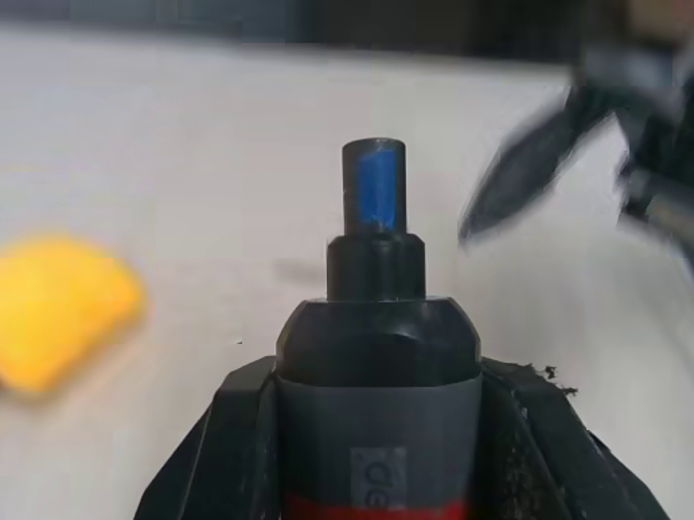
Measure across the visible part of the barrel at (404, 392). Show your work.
Real size ≈ 3.1 cm
Edges: (276, 392), (480, 392)
Apparent size = 480 − 276 = 204 px
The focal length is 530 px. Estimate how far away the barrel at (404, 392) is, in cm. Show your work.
Distance from the camera = focal length × real size / apparent size = 530 × 3.1 / 204 = 8.1 cm
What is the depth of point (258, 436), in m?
0.073
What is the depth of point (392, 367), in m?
0.075
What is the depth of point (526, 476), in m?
0.068
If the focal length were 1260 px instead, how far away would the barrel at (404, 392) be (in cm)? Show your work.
Distance from the camera = focal length × real size / apparent size = 1260 × 3.1 / 204 = 19.1 cm
